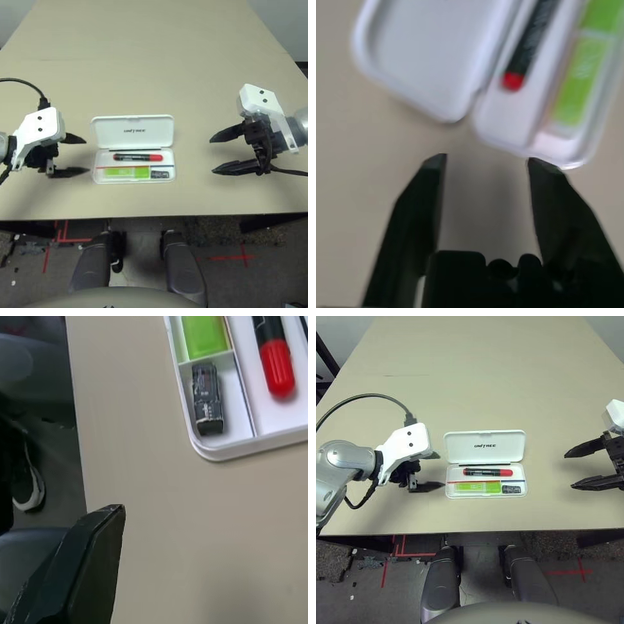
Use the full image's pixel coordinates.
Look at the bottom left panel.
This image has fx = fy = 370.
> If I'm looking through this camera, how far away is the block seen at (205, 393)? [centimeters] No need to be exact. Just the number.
23
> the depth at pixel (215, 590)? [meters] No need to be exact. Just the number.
0.20
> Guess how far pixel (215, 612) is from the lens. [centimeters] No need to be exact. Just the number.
20
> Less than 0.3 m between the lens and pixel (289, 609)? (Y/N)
Y
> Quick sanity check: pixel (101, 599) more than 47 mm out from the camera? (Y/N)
Y
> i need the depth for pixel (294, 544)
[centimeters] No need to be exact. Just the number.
20
